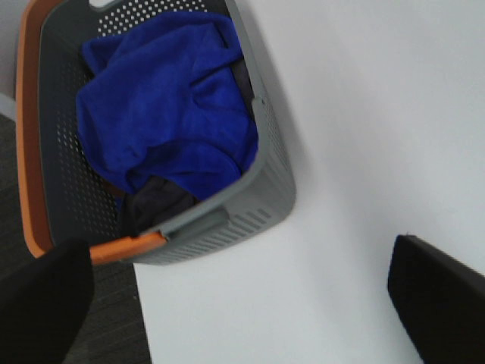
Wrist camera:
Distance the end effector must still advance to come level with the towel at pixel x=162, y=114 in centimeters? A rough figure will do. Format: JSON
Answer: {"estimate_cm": 41}
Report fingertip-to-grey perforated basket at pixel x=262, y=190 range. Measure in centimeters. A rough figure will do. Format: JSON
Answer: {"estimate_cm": 24}
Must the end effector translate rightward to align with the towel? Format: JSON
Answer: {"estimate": false}
